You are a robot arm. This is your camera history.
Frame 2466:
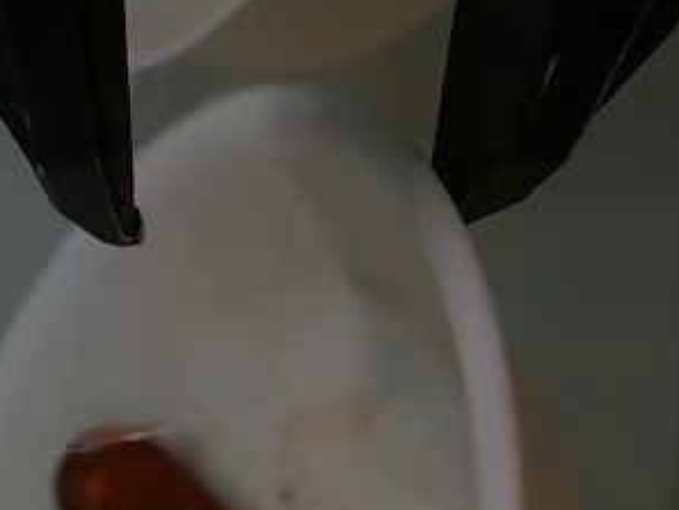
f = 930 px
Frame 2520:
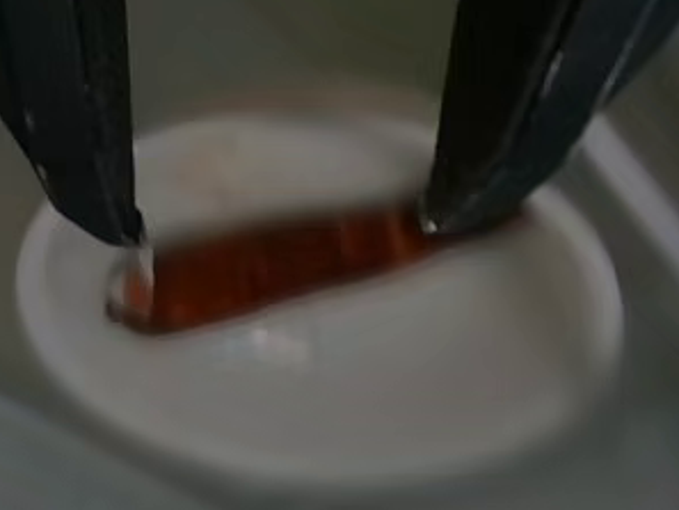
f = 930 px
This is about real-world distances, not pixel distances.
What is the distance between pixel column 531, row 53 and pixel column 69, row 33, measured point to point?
1.5 inches
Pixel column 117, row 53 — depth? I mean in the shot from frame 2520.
3.4 inches
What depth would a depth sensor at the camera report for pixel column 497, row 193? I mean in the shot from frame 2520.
3.7 inches
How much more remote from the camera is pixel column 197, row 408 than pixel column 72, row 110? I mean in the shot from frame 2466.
3.5 inches
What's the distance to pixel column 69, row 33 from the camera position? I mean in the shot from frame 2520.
2.9 inches
